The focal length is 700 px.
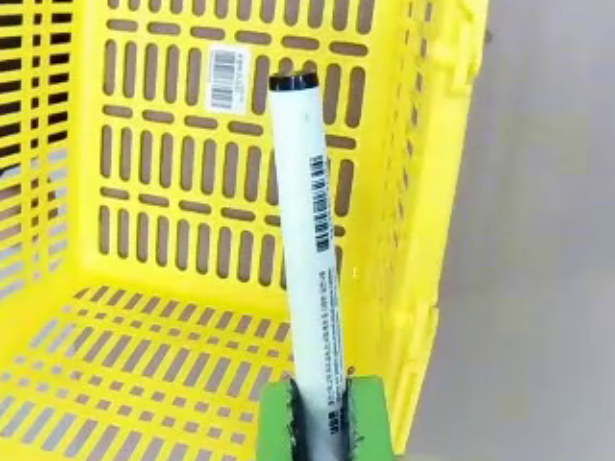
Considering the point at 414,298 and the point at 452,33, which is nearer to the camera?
the point at 452,33

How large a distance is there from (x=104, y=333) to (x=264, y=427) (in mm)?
291

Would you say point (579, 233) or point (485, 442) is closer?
point (579, 233)

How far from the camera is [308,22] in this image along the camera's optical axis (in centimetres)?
38.1

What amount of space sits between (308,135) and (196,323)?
312 millimetres

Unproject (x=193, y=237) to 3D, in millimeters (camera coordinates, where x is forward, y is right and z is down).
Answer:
(433, -72, 4)

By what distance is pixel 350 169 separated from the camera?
405 millimetres

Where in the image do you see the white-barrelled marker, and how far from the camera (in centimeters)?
[308, 246], 12.7 centimeters

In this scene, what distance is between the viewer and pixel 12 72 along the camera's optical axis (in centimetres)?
34.5

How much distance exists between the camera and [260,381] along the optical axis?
371 mm

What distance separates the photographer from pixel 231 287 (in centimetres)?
43.8

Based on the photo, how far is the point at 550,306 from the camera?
0.41 metres

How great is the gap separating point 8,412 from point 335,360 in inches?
10.08

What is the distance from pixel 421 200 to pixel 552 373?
0.26 meters

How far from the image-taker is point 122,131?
42.0cm

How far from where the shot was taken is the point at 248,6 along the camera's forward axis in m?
0.38

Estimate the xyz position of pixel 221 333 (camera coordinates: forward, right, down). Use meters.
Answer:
(0.407, -0.050, 0.061)

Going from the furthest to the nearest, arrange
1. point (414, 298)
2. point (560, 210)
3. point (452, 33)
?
point (560, 210) → point (414, 298) → point (452, 33)
